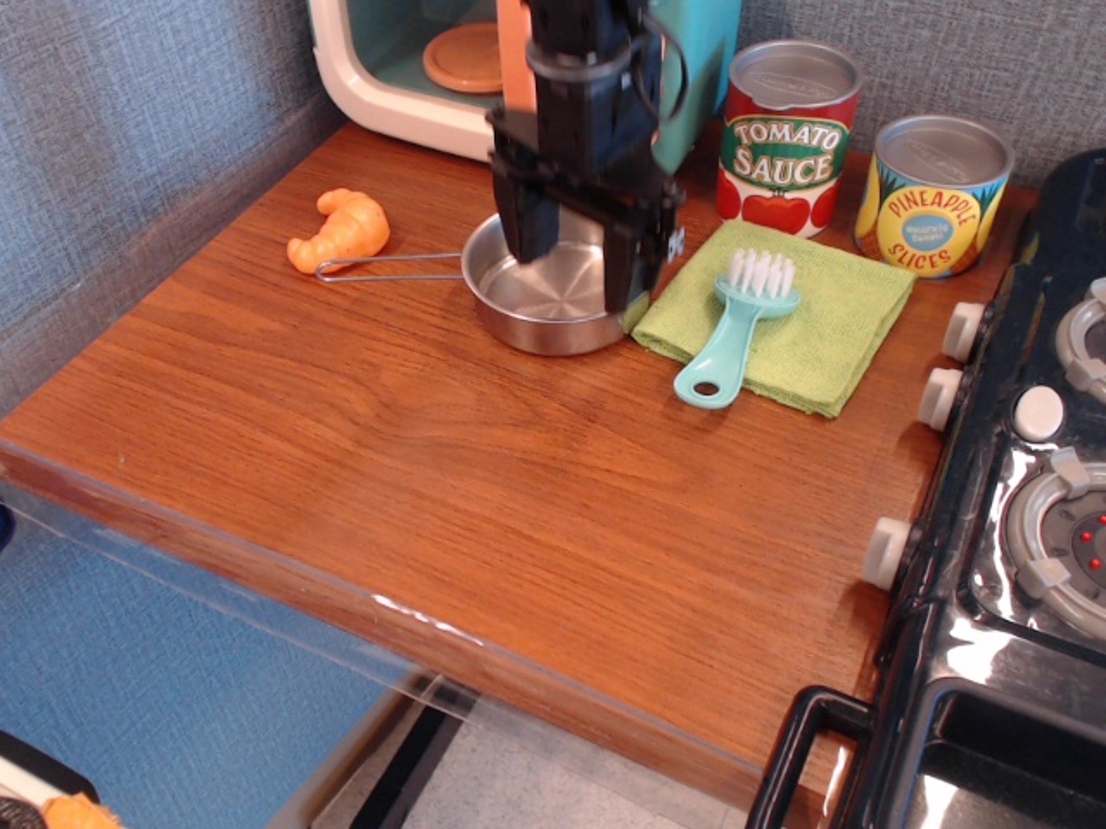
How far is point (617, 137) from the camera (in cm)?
41.9
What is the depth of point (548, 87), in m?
0.402
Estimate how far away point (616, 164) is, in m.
0.420
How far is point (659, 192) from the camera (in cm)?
40.6
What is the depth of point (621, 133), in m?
0.420
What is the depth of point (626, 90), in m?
0.408
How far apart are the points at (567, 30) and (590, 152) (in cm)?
4.9
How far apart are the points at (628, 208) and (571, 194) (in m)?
0.027
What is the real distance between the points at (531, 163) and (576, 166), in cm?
4.3
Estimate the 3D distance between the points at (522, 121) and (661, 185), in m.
0.074
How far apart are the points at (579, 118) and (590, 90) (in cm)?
1.3
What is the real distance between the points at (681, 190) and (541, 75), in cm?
6.9
